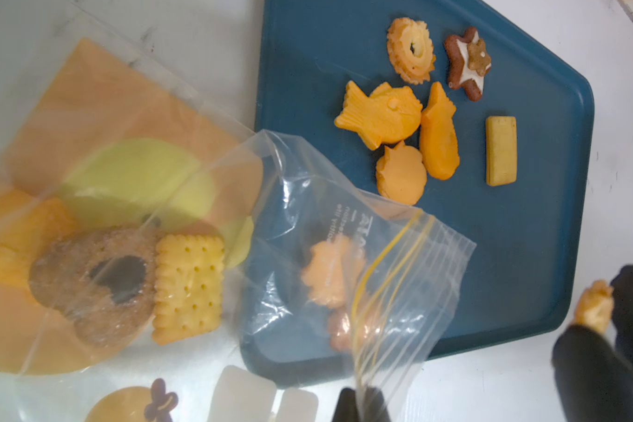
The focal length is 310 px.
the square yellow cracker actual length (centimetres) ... 5.0
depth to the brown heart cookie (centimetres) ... 13.8
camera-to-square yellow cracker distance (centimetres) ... 15.1
